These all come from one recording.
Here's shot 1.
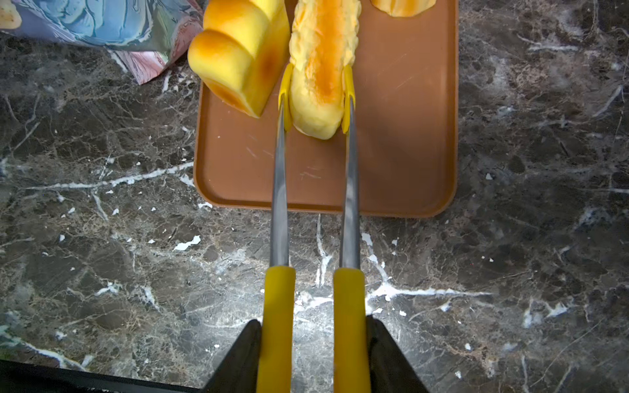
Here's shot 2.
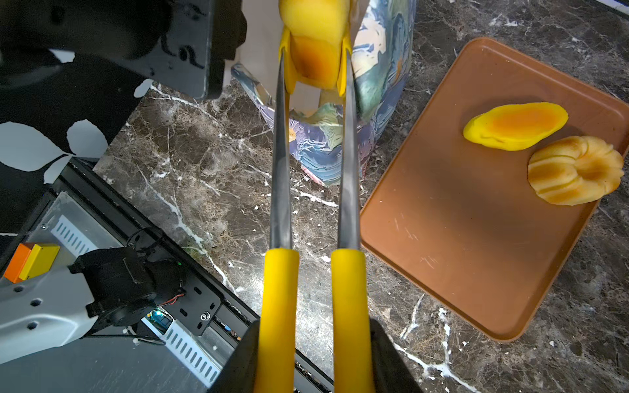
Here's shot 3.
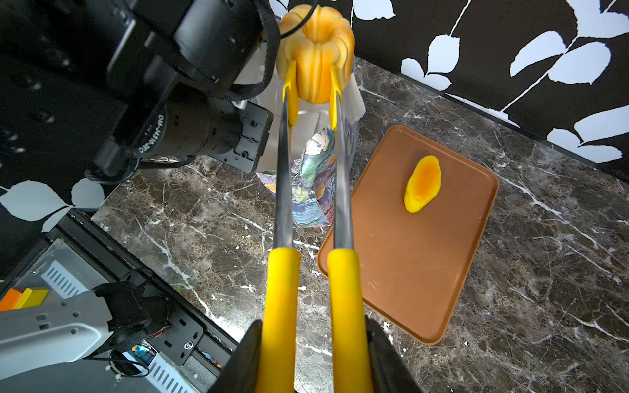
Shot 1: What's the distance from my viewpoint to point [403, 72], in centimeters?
23.8 cm.

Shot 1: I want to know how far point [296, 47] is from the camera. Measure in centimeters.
18.8 cm.

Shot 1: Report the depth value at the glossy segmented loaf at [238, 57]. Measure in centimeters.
17.9 cm.

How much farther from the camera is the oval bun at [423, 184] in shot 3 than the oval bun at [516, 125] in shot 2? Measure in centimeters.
14.5 cm.

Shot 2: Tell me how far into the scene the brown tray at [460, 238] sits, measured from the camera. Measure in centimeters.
33.7 cm.

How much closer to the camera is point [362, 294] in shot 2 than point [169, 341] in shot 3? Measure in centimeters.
34.2 cm.

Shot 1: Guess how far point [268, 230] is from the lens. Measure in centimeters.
23.8 cm.

